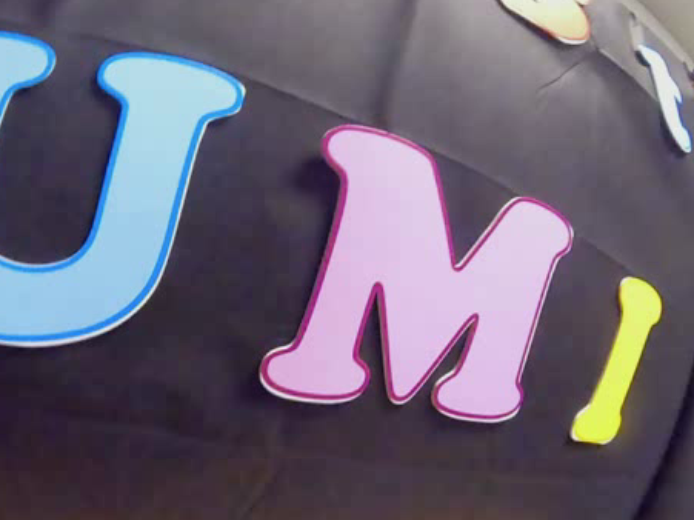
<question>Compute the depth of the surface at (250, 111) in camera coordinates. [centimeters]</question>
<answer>41.8 cm</answer>
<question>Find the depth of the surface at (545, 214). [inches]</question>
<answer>21.9 in</answer>
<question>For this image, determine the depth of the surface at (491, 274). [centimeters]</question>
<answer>52.2 cm</answer>
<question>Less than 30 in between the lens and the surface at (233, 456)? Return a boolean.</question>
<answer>True</answer>
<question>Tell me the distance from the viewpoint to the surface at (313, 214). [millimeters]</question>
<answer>445 mm</answer>
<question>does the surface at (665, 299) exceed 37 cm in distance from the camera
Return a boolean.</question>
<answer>True</answer>
